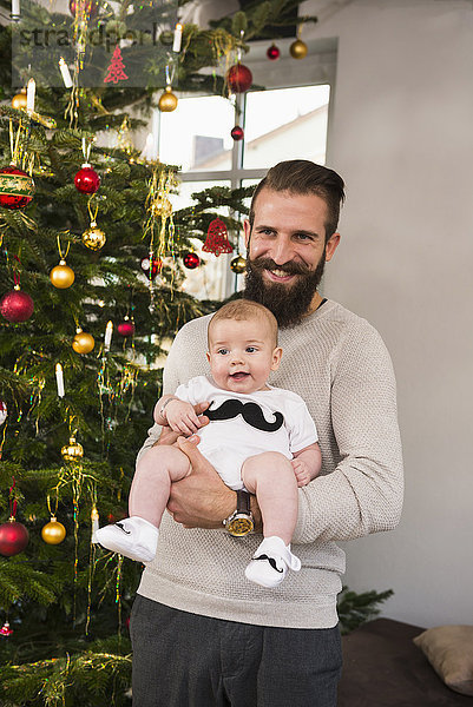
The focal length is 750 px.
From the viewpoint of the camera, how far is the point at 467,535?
3.05 meters

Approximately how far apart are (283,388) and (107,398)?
39.5 inches

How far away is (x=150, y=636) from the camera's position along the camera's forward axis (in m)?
1.44

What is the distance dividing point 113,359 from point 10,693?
98cm

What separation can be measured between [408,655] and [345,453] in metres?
1.69

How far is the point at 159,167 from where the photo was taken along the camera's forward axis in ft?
7.33

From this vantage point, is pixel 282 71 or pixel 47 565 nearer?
pixel 47 565

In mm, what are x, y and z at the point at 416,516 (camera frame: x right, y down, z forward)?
(754, 683, 3133)

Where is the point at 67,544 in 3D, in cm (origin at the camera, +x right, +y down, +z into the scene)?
(-51, 58, 225)

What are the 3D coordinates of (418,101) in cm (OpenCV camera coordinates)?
(77, -106, 316)

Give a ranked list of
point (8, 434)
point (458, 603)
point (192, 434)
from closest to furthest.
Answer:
point (192, 434), point (8, 434), point (458, 603)

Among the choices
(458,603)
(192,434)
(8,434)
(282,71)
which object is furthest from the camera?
(282,71)

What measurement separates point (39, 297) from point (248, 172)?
1832mm

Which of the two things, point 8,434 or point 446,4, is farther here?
point 446,4

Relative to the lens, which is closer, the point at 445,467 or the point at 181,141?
the point at 445,467

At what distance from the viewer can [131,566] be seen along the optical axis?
7.29 feet

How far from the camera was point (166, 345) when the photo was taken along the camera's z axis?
3570mm

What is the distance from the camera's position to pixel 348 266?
10.8 ft

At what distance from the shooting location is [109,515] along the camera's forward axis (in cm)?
211

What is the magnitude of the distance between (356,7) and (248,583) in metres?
2.81

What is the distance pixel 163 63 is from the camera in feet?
7.78

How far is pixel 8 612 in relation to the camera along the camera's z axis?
2.16m

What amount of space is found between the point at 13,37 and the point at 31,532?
149cm
